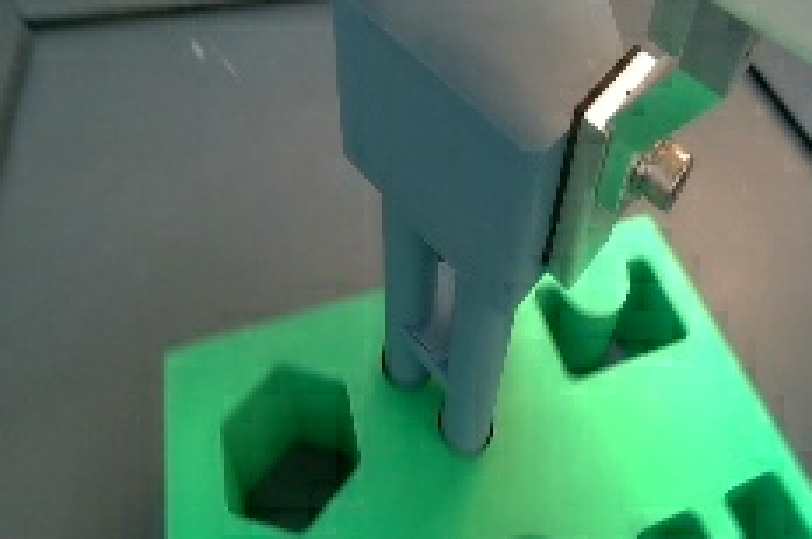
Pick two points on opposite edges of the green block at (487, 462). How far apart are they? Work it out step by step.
Physical span ≈ 23.4 cm
Opposite edges: (169, 462), (792, 462)
Apparent span = 792 − 169 = 623 px
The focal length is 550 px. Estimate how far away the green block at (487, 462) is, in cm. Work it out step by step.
Distance from the camera = focal length × physical span / apparent span = 550 × 23.4 / 623 = 20.7 cm
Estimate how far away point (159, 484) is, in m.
0.241
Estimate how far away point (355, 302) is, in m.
0.236
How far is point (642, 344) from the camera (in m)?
0.272
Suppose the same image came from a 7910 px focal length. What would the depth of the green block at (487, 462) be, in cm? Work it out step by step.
Distance from the camera = focal length × physical span / apparent span = 7910 × 23.4 / 623 = 297.1 cm
